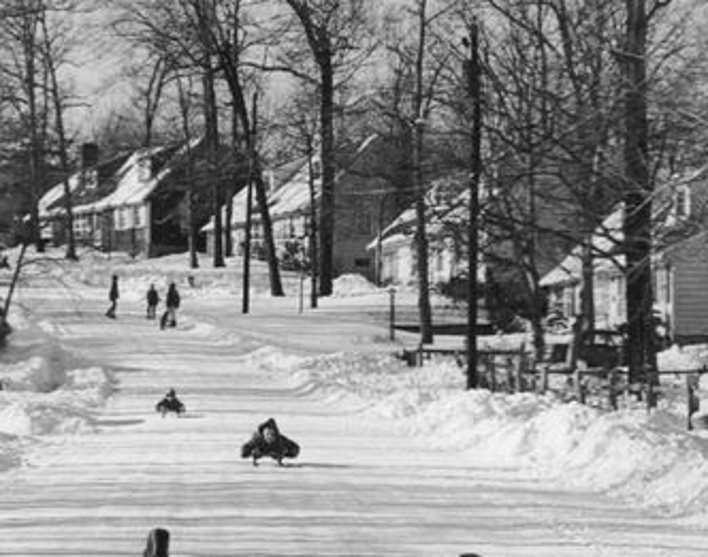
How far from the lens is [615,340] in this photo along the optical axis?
62.8 m

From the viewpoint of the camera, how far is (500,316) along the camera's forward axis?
70.2m

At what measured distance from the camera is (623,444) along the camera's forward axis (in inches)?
787

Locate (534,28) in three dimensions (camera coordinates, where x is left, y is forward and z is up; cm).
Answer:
(-495, 4508, 687)

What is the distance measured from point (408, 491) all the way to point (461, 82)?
95.3 feet

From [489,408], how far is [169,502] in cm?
1242

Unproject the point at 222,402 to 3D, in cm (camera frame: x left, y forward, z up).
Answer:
(299, 3680, -282)

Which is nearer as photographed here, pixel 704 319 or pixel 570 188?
pixel 570 188

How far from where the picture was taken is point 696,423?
2585 cm

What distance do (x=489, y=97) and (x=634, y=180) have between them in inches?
411

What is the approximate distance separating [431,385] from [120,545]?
91.5 feet

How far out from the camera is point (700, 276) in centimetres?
6394

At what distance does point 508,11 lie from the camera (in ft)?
147

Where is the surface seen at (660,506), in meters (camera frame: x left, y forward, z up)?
(-3.03, 16.22, -2.26)

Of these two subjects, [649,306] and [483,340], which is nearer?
[649,306]

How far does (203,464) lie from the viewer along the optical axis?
802 inches

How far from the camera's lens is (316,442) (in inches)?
988

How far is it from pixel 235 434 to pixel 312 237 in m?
53.8

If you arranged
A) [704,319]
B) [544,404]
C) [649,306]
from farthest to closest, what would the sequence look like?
[704,319] > [649,306] > [544,404]

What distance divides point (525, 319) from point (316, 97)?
1423 centimetres

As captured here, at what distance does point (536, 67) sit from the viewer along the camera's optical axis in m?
46.5

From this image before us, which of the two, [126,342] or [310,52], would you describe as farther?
[310,52]

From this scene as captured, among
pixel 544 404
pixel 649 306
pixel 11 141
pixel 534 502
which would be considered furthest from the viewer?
pixel 11 141
